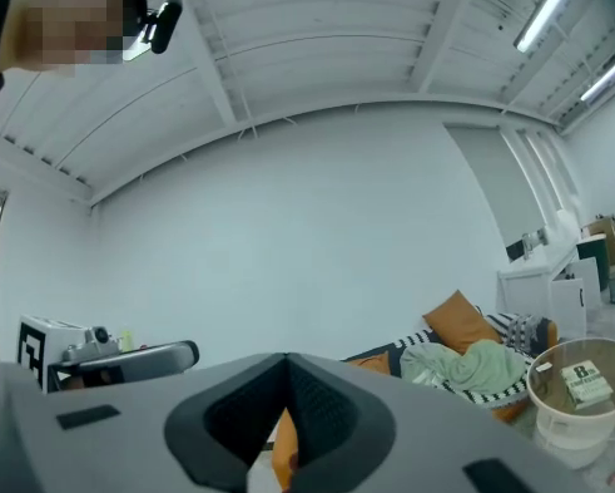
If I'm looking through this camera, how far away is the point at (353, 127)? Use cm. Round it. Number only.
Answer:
165
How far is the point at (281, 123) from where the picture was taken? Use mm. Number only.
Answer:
1670
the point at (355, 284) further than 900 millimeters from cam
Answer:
yes
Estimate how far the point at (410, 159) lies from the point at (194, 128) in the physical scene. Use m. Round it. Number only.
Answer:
1.97
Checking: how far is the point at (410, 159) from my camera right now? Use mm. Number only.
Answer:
1565
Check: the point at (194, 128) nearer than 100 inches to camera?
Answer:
yes
